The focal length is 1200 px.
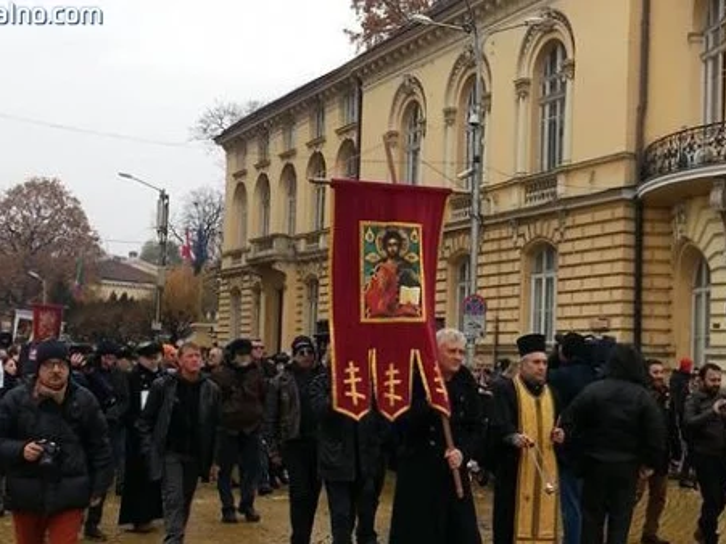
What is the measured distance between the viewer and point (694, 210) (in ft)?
80.1

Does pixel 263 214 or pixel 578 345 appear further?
pixel 263 214

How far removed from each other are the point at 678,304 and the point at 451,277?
390 inches

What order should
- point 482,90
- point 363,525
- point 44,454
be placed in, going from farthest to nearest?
1. point 482,90
2. point 363,525
3. point 44,454

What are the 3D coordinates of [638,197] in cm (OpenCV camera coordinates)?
(594, -162, 2570)

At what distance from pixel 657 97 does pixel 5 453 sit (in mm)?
20862

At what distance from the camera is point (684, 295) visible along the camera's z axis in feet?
84.4

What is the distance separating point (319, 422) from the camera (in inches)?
394

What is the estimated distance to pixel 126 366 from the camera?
14654 mm

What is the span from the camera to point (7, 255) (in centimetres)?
7435

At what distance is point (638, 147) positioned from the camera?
2609cm

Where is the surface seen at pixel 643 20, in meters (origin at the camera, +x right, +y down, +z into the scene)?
(6.11, -5.50, 25.99)

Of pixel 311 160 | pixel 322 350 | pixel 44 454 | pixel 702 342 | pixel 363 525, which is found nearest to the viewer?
pixel 44 454

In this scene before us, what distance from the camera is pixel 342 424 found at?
9.93 metres

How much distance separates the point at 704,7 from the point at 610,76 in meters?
2.47

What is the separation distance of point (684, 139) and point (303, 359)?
48.4 feet

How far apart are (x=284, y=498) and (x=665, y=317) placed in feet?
41.1

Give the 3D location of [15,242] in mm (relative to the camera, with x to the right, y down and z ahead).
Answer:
(-21465, -1840, 74904)

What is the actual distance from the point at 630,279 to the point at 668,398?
12939 millimetres

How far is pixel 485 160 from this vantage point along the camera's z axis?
32.4 meters

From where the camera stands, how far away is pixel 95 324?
2672 inches

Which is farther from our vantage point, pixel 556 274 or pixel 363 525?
pixel 556 274

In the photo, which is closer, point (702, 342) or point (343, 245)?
point (343, 245)
